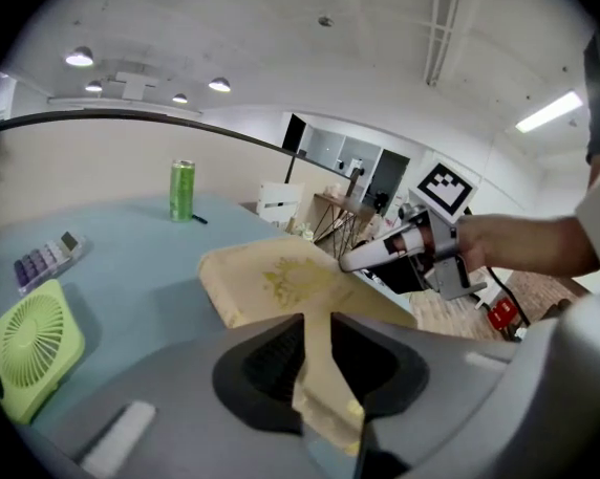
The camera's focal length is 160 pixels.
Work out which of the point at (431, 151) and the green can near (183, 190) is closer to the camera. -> the green can near (183, 190)
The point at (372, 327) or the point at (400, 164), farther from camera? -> the point at (400, 164)
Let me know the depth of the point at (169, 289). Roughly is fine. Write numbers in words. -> twenty centimetres
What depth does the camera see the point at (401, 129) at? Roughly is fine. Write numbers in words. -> two hundred twenty centimetres
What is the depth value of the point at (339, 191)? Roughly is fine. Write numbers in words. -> one hundred sixty-seven centimetres
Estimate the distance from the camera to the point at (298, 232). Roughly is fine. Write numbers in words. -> eighty-six centimetres
